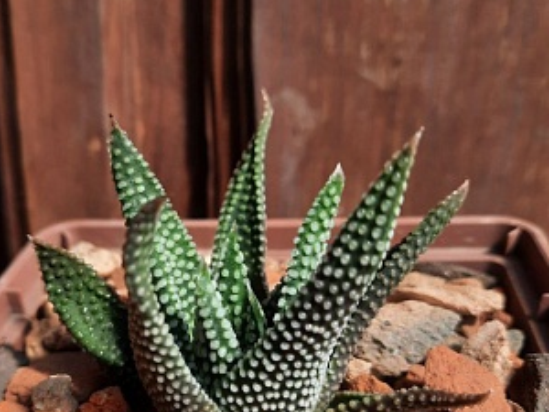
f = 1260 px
the green pointed leaf near (319, 314) depth (from camera)	18 cm
the haworthia plant near (236, 310) depth (from camera)	20 cm
the surface at (524, 96) depth (from camera)	25 cm
the surface at (482, 271) depth (from camera)	24 cm
the surface at (218, 365) depth (from camera)	19 cm
the surface at (127, 171) depth (from camera)	20 cm
